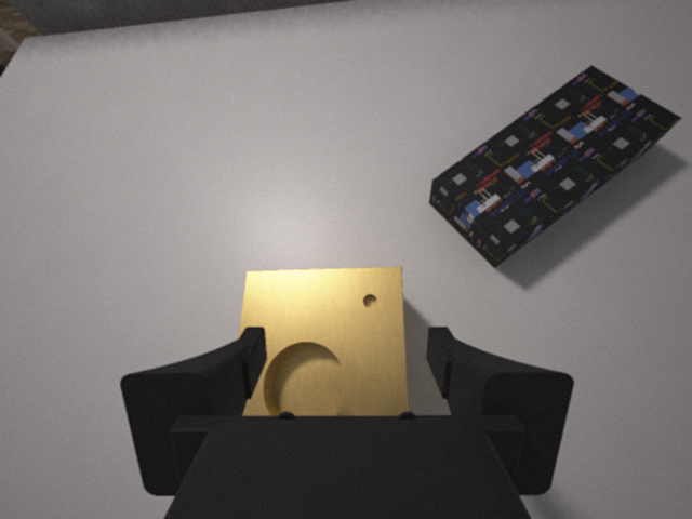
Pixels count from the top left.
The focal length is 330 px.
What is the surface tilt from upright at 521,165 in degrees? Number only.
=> 90
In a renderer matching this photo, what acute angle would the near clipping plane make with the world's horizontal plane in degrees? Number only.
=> 23
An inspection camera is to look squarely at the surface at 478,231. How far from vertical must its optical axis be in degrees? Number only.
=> 89
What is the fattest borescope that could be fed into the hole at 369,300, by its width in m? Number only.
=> 0.01
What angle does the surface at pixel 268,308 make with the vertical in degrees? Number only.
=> 90
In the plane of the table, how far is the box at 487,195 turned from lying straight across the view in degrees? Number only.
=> 35
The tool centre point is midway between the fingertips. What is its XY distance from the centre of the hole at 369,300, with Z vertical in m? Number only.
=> 0.03
